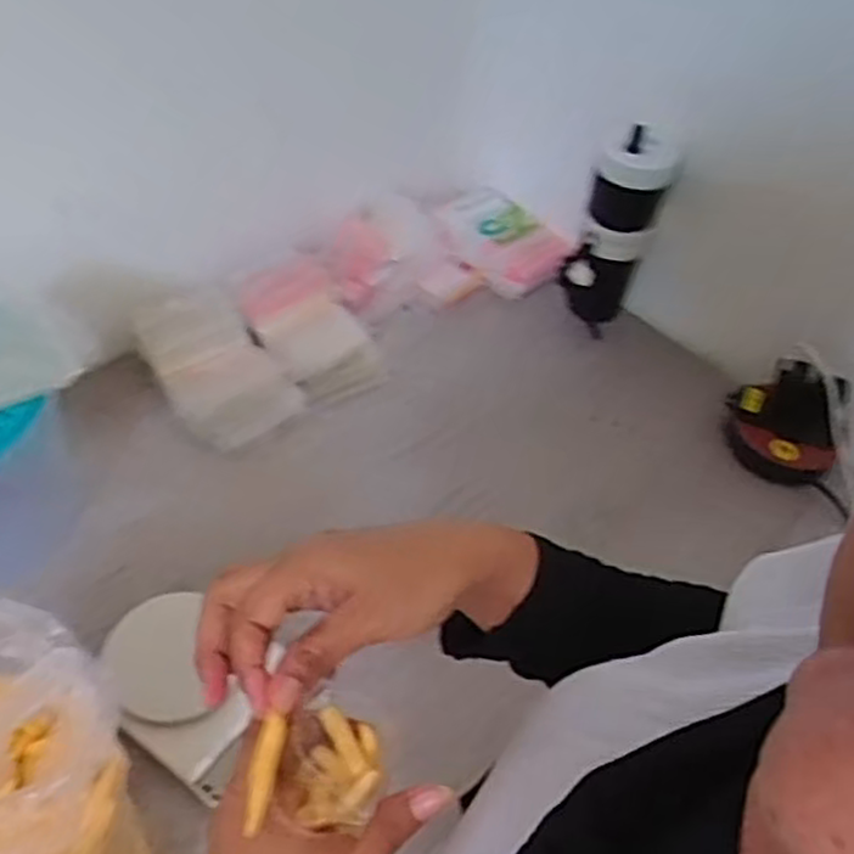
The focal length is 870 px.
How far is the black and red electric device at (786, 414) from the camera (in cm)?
95.0
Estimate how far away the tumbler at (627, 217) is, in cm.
100.9
